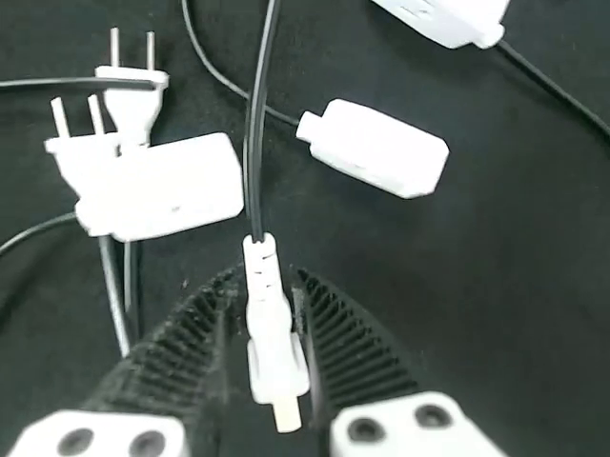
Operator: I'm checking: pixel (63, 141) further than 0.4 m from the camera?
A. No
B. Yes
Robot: A.
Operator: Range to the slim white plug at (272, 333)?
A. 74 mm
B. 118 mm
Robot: B.
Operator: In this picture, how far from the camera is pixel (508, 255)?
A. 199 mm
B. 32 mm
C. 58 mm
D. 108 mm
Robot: A.
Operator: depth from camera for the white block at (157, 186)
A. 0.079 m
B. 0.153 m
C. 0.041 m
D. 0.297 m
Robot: B.
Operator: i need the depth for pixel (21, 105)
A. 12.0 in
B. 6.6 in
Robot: B.
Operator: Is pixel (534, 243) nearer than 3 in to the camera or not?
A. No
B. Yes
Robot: A.
